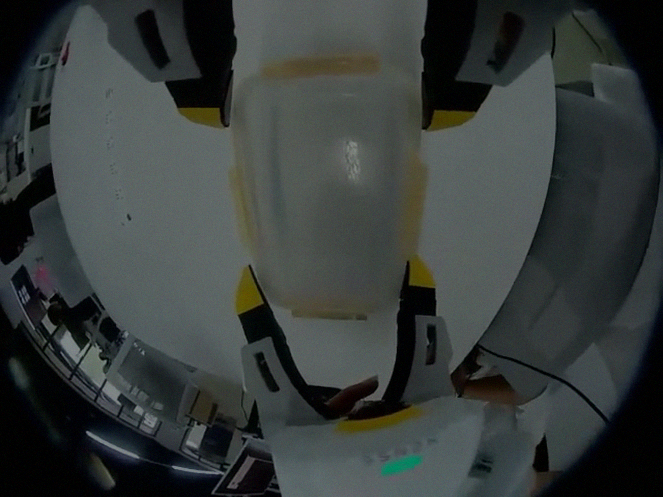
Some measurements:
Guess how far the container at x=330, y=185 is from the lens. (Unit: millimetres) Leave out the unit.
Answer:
162
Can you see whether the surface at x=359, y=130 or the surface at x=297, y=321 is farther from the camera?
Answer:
surface at x=297, y=321
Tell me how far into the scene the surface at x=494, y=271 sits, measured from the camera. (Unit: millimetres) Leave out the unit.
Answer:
222
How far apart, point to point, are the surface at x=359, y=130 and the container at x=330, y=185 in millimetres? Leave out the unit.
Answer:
47
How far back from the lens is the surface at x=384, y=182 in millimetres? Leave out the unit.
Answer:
163
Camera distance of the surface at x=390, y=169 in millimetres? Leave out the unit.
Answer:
159
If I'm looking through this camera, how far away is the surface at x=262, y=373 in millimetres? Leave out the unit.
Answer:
98
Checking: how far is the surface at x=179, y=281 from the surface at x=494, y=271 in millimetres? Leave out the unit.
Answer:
448
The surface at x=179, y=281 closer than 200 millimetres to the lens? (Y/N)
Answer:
N.
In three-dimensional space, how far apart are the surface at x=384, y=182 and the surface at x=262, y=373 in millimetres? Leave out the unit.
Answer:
155
